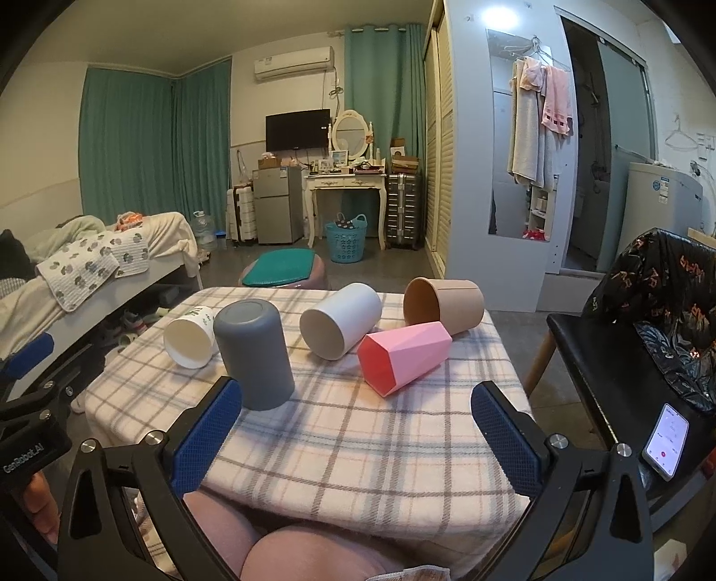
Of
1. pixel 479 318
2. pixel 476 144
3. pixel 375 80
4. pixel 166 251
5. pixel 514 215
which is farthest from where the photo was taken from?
pixel 375 80

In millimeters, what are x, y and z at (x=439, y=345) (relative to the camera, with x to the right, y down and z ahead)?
(90, 50, 291)

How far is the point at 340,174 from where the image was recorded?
2331 millimetres

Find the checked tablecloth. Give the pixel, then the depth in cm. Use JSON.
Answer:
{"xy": [367, 429], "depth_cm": 24.1}

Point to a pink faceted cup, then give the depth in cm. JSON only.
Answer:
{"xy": [402, 357], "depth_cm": 26.0}

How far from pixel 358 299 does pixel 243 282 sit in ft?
1.48

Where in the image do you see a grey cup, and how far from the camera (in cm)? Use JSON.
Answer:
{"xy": [253, 352], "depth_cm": 23.3}

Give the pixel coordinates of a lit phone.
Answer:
(665, 439)

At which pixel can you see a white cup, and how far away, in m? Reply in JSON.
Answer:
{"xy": [339, 326], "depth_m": 0.306}

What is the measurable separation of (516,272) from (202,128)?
3.82m

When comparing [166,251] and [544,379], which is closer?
[544,379]

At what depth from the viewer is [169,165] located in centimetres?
276.1

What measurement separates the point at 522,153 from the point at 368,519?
145.4cm

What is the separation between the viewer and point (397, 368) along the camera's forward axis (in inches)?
10.03

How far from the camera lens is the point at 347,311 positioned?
324mm

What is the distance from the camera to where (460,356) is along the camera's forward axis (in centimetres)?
33.4

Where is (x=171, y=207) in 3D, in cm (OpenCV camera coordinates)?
(-253.7, -126.7, 298.0)

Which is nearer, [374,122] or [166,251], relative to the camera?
[166,251]

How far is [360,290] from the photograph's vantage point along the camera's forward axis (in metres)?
0.36

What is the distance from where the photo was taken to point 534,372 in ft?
1.91

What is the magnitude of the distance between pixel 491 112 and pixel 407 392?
1.38 m

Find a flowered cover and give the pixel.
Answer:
(648, 339)

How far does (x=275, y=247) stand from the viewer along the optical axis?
2.69 m
